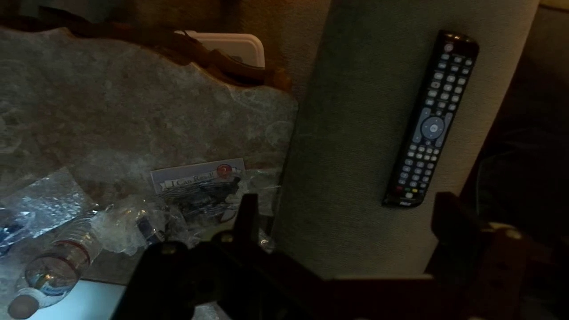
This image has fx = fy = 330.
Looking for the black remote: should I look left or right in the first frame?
right
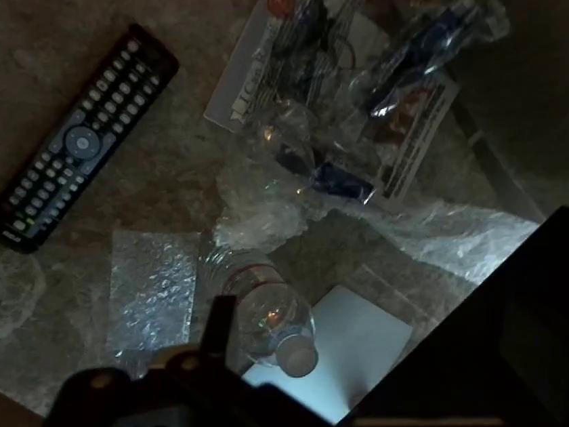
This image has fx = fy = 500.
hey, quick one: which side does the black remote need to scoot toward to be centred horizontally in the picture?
right
